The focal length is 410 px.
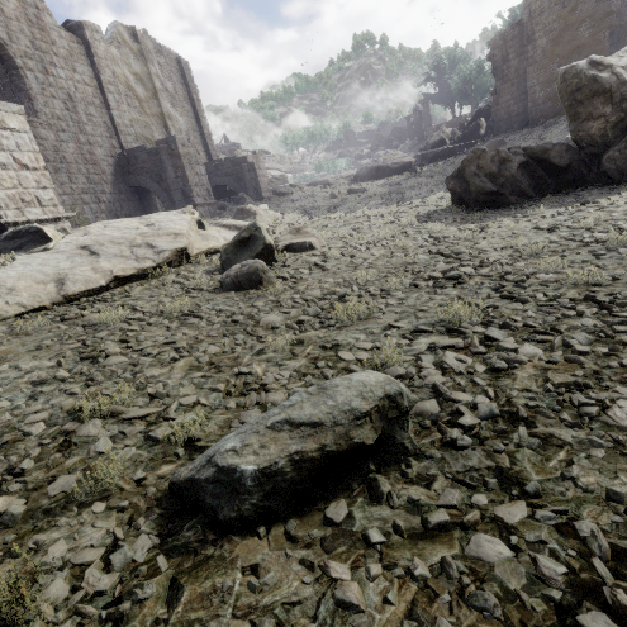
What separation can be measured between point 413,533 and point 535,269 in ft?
16.0

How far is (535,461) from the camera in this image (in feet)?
6.28

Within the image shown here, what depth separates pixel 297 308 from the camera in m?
5.30

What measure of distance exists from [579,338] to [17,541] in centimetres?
380

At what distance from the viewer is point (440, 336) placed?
3736 millimetres

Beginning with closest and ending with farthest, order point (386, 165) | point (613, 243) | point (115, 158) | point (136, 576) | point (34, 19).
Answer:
point (136, 576), point (613, 243), point (34, 19), point (115, 158), point (386, 165)

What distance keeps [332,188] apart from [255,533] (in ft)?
111

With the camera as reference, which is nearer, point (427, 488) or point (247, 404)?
point (427, 488)

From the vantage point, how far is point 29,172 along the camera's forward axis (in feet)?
40.3

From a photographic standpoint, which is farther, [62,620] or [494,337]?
[494,337]

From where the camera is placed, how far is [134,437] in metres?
2.75

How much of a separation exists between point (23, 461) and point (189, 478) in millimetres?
1353

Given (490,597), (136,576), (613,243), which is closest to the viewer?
(490,597)

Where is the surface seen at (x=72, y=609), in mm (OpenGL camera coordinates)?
(-933, -1161, -1563)

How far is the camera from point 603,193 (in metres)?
10.0

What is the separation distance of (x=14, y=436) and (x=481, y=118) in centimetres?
3987

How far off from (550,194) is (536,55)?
71.0 ft

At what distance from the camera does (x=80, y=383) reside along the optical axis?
149 inches

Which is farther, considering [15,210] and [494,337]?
[15,210]

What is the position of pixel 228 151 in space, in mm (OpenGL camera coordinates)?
(-13984, 27047, -71735)

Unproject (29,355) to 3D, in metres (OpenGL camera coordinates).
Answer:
(-3.06, -0.48, -4.59)

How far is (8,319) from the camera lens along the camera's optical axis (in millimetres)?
5904

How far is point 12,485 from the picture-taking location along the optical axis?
237 cm
